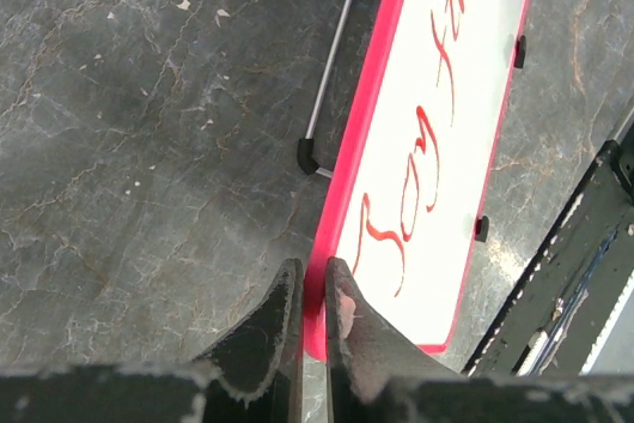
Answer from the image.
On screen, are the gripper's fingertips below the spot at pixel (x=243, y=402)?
no
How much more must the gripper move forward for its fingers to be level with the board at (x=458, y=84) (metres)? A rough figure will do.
about 0.13 m
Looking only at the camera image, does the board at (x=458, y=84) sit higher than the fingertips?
yes
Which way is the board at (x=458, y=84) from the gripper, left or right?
right
